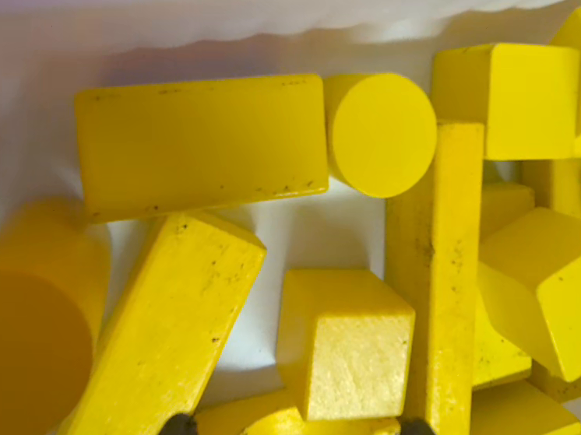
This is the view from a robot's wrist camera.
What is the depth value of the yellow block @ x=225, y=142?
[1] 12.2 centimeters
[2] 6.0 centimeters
1
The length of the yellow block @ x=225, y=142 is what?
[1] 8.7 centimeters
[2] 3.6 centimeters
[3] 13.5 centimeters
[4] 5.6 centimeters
4
